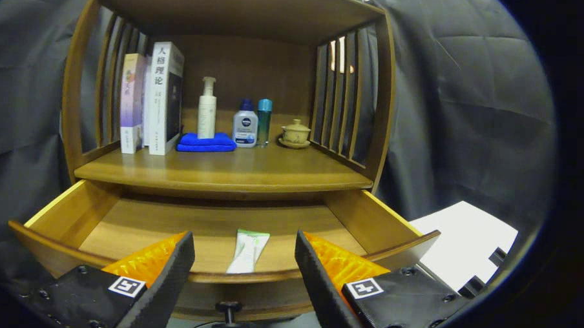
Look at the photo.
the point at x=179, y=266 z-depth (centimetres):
9.7
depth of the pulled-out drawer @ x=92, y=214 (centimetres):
22.3
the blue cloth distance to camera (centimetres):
43.8
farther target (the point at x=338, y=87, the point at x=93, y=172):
point at x=338, y=87
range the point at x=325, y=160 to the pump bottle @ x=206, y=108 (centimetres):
32.6
